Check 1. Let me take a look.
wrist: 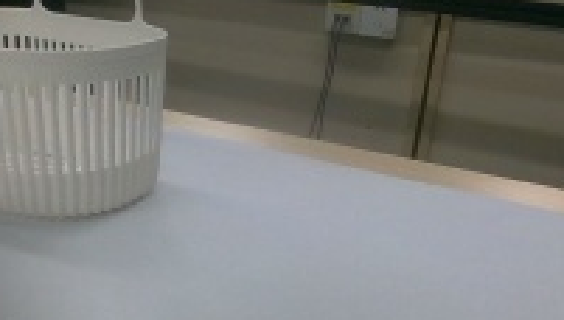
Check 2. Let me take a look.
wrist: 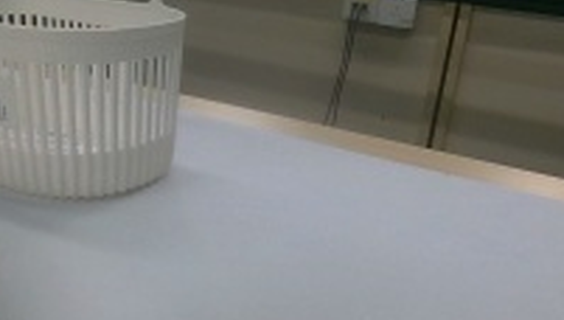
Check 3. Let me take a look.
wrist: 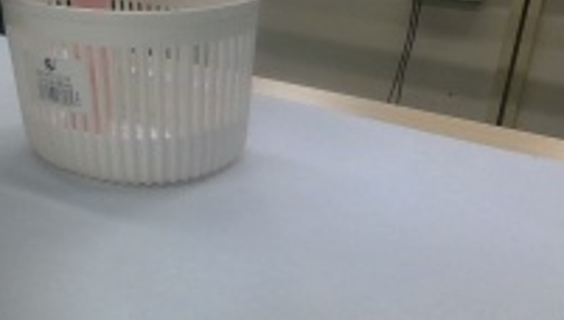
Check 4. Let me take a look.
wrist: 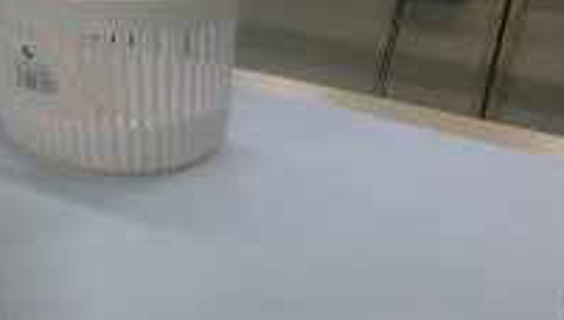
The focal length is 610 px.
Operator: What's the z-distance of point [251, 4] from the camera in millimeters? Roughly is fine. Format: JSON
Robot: {"estimate_mm": 1668}
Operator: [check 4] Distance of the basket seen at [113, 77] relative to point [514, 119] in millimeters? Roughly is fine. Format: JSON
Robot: {"estimate_mm": 1356}
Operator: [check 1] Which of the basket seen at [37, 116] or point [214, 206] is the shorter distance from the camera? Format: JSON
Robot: {"estimate": "basket seen at [37, 116]"}
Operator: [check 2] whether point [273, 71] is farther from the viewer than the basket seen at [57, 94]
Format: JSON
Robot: {"estimate": true}
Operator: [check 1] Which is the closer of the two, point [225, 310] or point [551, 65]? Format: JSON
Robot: {"estimate": "point [225, 310]"}
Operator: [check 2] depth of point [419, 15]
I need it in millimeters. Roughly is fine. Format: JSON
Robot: {"estimate_mm": 1470}
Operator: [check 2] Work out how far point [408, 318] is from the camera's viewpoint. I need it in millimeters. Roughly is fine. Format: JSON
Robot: {"estimate_mm": 277}
